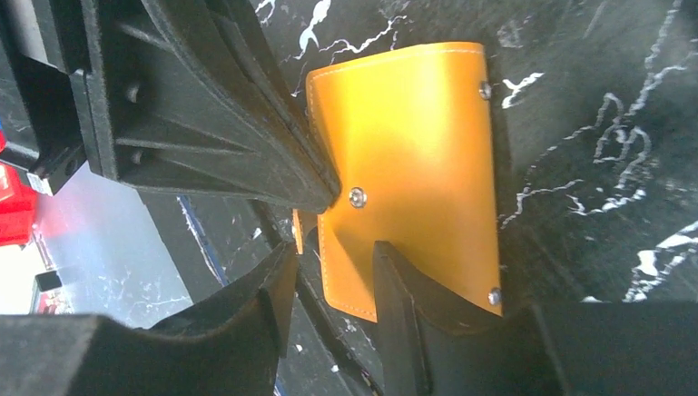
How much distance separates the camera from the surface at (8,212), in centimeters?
59.3 cm or so.
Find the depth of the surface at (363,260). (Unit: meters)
Looks like 0.161 m.
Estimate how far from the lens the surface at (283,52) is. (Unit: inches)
I'd estimate 8.2 in.
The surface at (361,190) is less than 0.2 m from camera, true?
yep
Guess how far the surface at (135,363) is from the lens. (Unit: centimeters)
It's roughly 3.8 cm from the lens.
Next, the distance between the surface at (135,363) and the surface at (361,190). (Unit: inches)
Roughly 4.8 in.
